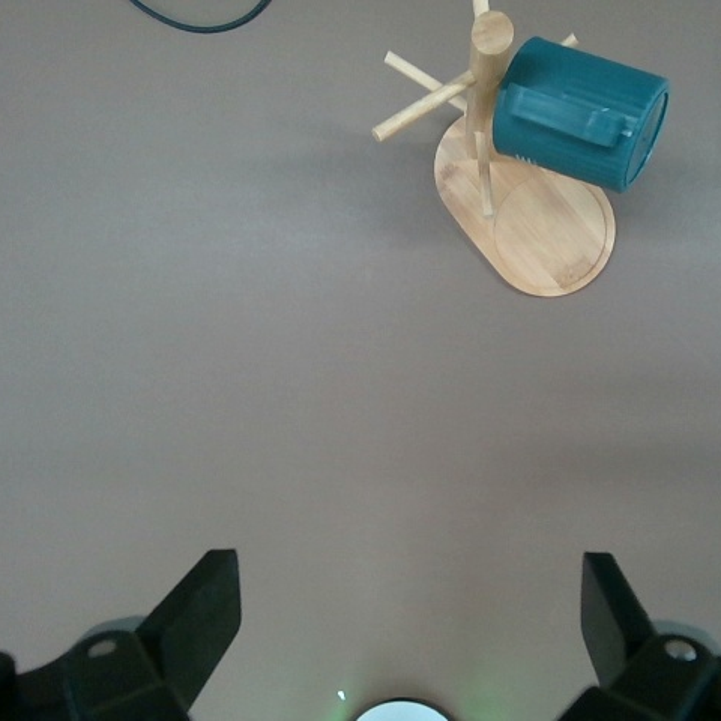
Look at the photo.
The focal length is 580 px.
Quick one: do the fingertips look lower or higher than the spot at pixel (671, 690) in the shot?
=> higher
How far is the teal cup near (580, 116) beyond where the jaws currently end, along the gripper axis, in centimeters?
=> 21.1 cm
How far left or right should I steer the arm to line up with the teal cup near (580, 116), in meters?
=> 0.092 m to the right
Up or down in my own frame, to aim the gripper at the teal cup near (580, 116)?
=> up
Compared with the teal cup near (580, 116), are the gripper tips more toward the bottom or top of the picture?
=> bottom
